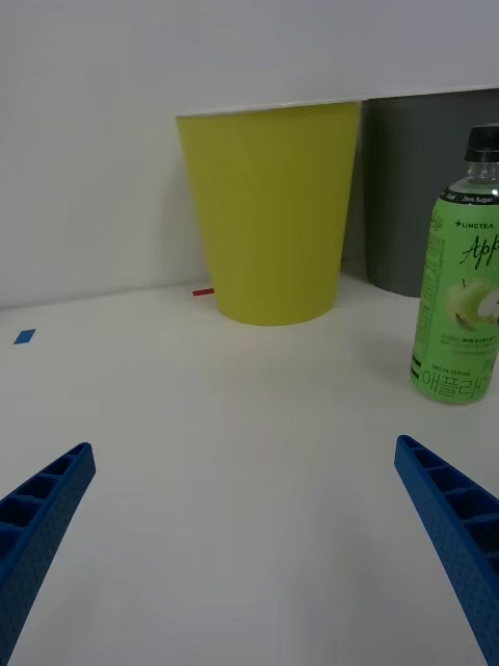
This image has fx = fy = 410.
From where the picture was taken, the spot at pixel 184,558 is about 9.1 inches away.
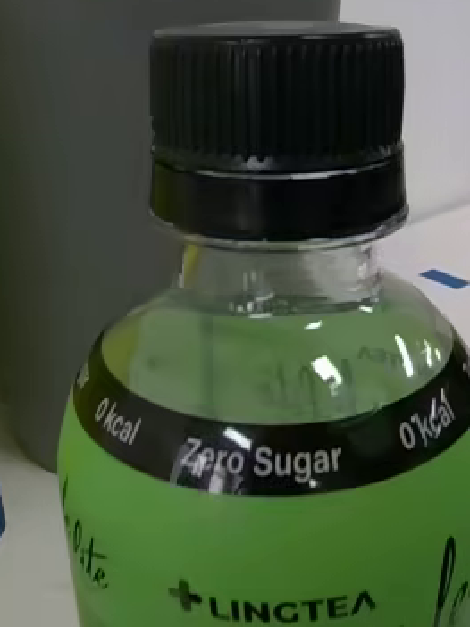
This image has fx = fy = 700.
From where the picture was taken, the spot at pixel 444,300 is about 20.1 inches away.
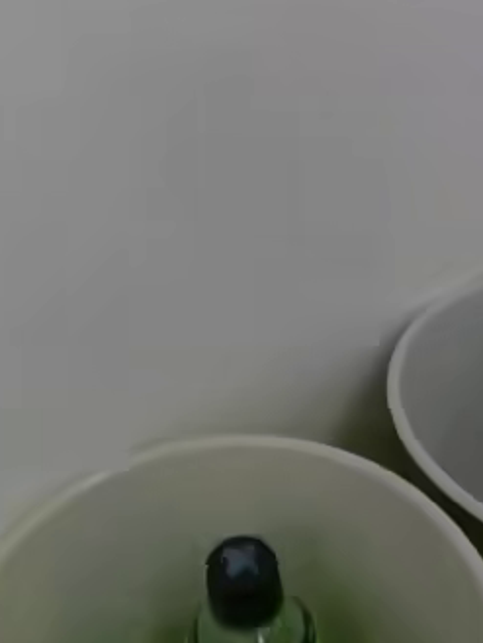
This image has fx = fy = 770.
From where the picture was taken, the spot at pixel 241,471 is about 14.4 inches away.
